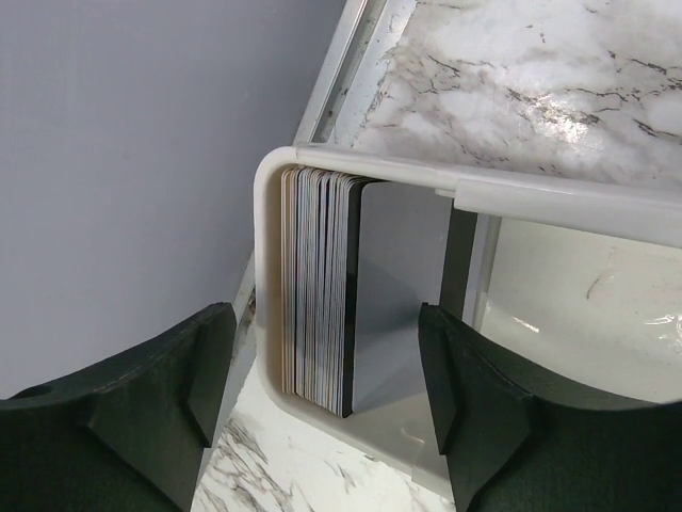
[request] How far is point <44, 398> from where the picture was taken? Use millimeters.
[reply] I'd estimate 65 mm.
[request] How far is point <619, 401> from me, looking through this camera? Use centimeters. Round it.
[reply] Depth: 7 cm.
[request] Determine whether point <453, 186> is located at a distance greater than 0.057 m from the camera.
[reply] yes
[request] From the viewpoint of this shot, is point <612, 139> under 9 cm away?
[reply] no
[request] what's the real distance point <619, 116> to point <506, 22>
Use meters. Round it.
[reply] 0.05 m or so.
